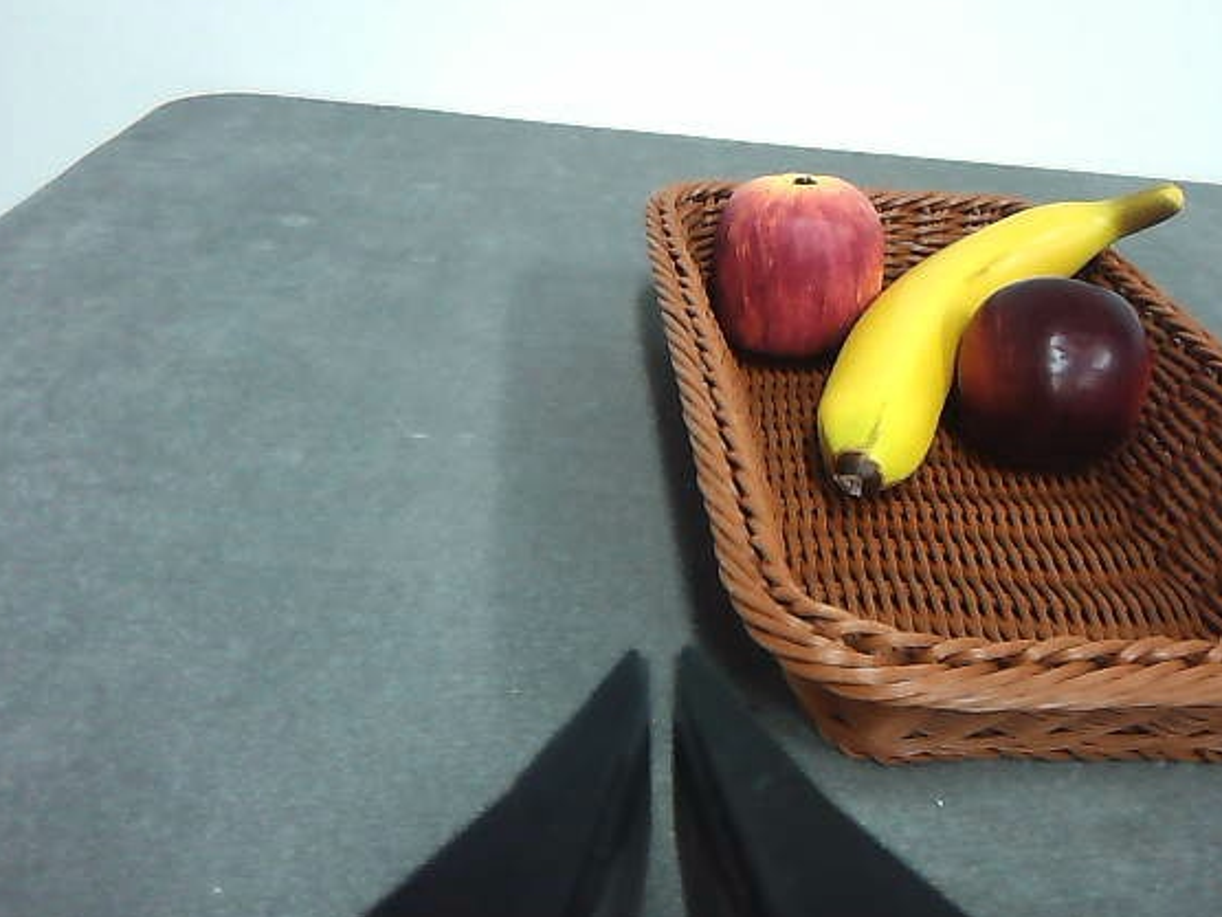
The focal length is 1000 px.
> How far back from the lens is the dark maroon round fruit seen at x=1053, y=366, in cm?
About 33.2 centimeters.
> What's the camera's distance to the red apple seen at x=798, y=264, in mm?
About 376 millimeters.
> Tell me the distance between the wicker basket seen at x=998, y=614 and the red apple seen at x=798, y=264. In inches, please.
About 5.9 inches.
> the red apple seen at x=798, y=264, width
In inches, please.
About 2.6 inches.
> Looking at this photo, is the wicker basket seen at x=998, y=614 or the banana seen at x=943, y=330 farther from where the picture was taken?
The banana.
